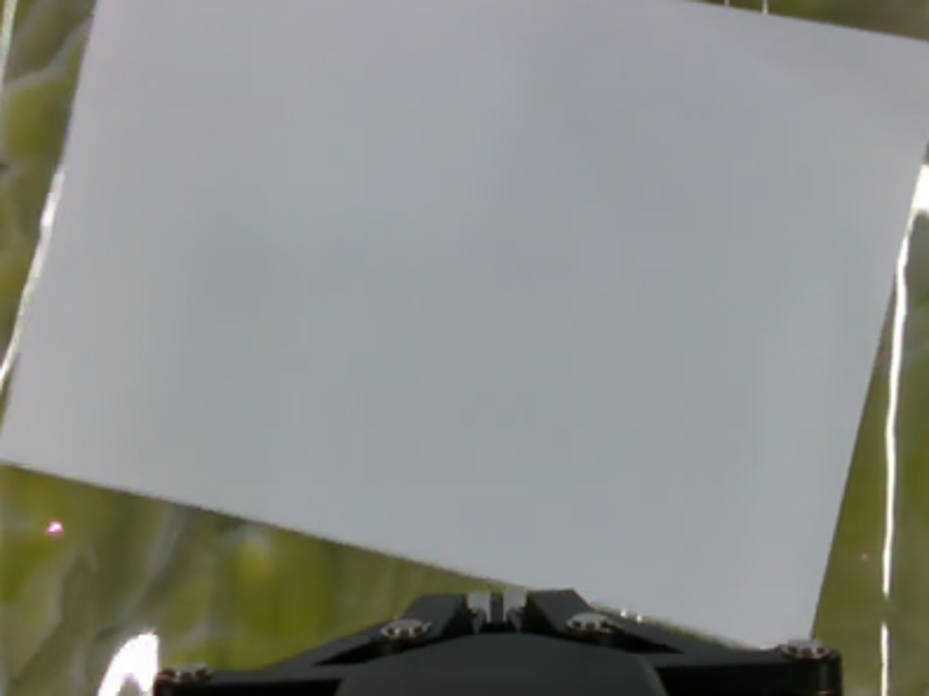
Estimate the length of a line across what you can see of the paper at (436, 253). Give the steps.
True size ≈ 29.9 cm
Opposite edges: (67, 170), (872, 351)
Size in pixels = √((872 - 67)² + (351 - 170)²) = 825 px
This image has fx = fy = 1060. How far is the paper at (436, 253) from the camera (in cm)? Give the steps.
Distance from the camera = focal length · true size / size in pixels = 1060 · 29.9 / 825 = 38.4 cm
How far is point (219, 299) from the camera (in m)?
0.39
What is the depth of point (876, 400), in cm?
37.4
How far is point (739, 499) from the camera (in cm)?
37.4
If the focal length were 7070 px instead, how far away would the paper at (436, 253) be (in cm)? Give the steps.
Distance from the camera = focal length · true size / size in pixels = 7070 · 29.9 / 825 = 256.2 cm
